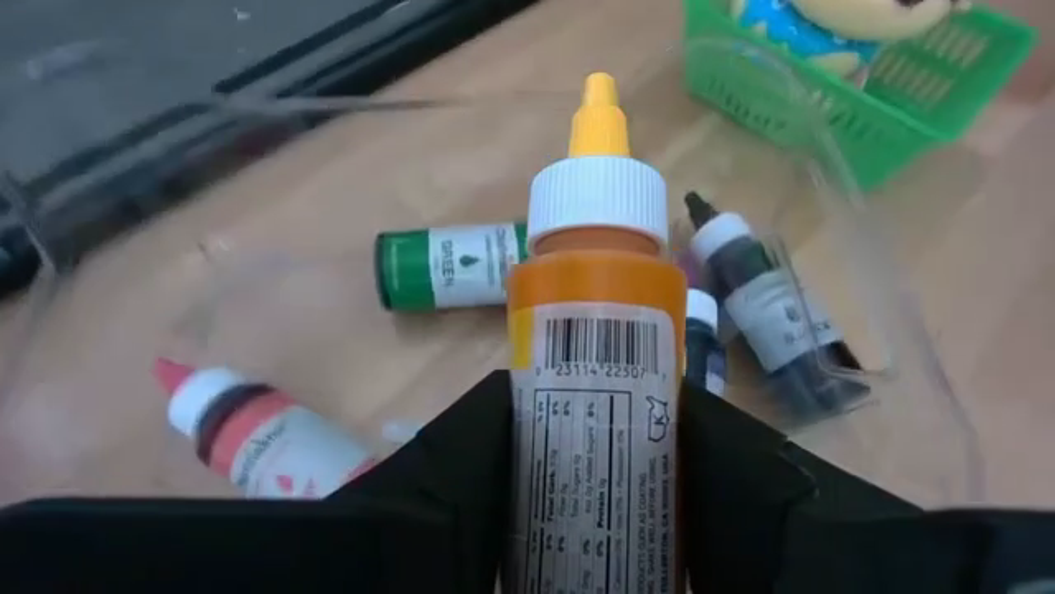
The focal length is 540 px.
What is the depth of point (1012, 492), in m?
0.217
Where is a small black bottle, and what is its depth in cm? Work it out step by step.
Position in the image: (755, 291)
Edge pixels: (713, 206), (836, 411)
Size in the image = sqrt((836 - 713)^2 + (411 - 206)^2) = 239 px
Real size: about 10.7 cm
Distance = focal length * real size / size in the image = 540 * 10.7 / 239 = 24.2 cm
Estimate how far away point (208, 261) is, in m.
0.259
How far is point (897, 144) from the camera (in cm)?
25.2
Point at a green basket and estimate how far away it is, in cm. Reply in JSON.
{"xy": [940, 73], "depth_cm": 30.4}
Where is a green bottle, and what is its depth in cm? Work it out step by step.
Position in the image: (440, 266)
Edge pixels: (448, 228), (454, 307)
Size in the image = sqrt((454 - 448)^2 + (307 - 228)^2) = 79 px
Real size: about 3.4 cm
Distance = focal length * real size / size in the image = 540 * 3.4 / 79 = 23.2 cm
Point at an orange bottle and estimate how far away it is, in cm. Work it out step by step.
Position in the image: (595, 286)
Edge pixels: (511, 332), (682, 334)
Size in the image = sqrt((682 - 511)^2 + (334 - 332)^2) = 171 px
Real size: about 2.9 cm
Distance = focal length * real size / size in the image = 540 * 2.9 / 171 = 9.2 cm
